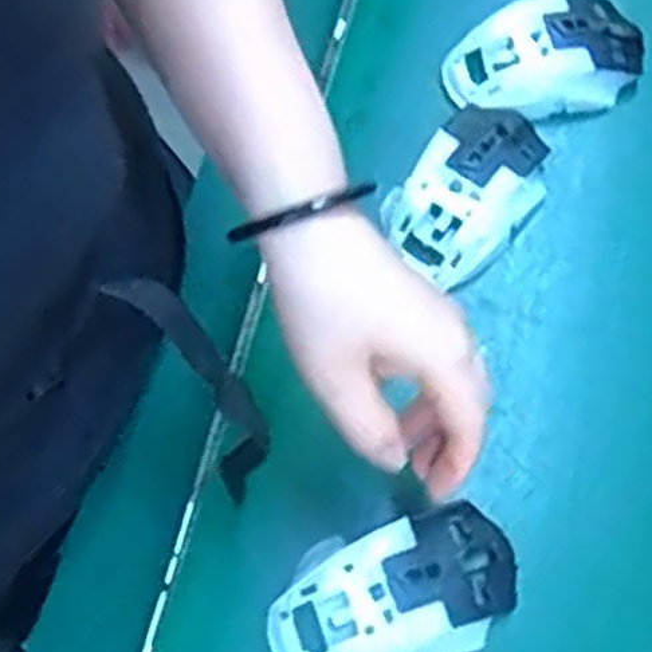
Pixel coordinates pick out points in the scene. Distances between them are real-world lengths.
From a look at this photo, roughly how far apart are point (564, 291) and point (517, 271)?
27 millimetres

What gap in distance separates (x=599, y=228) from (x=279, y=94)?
0.255 metres

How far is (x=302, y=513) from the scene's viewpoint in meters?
0.550

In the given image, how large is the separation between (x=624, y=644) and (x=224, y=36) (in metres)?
0.336

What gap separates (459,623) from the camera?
0.495 meters

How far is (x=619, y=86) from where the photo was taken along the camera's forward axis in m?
0.605

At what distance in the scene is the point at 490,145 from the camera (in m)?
0.591

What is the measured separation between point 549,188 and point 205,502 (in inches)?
9.93

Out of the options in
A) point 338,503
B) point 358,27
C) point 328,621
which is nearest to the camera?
point 328,621

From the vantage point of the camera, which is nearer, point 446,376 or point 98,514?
point 446,376

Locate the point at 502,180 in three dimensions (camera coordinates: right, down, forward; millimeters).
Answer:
(93, -77, 563)

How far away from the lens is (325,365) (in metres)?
0.415

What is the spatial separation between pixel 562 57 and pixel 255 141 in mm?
260

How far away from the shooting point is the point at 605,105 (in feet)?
1.991

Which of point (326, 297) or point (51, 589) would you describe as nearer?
point (326, 297)

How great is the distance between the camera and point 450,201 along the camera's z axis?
56.4 cm

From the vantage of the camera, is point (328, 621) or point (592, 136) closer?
point (328, 621)

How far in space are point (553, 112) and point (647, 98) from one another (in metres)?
0.229

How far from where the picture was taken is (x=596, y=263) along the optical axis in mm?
581

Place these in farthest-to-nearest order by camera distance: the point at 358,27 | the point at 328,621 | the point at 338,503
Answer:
the point at 358,27
the point at 338,503
the point at 328,621

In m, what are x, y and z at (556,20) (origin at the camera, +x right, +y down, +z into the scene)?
(0.130, -0.172, 0.594)

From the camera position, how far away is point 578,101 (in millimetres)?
599

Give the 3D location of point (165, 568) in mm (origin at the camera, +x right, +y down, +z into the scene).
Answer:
(-76, 115, 530)
